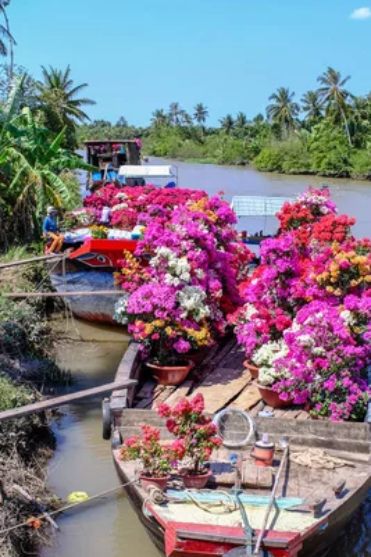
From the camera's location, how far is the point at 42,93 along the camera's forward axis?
37196mm

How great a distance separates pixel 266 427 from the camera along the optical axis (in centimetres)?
645

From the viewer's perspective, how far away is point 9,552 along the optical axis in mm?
5542

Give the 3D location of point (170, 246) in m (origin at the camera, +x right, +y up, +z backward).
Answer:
(-0.19, 0.41, -8.75)

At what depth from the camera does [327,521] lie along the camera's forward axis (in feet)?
16.0

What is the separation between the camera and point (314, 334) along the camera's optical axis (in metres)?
6.95

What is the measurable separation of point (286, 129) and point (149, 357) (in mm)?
69205

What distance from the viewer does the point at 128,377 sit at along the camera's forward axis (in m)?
7.57

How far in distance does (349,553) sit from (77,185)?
68.9 ft

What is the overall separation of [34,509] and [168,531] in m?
2.37

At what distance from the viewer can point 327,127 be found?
61.8 meters

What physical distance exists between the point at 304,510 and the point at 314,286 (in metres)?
3.02

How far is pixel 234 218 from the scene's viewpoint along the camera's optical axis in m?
9.71

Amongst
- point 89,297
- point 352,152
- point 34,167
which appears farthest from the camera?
point 352,152

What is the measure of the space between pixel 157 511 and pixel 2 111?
40.7 feet

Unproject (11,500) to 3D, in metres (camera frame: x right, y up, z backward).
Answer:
(-1.57, -2.01, -6.18)

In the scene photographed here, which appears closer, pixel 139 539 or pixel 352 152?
pixel 139 539

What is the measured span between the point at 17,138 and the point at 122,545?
423 inches

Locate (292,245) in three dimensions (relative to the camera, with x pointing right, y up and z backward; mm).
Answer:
(1274, 396, -8097)

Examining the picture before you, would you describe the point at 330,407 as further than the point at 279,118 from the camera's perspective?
No

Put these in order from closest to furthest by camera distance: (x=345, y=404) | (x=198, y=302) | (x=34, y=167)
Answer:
(x=345, y=404)
(x=198, y=302)
(x=34, y=167)

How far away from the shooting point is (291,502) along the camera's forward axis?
519cm

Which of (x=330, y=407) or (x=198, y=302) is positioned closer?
(x=330, y=407)
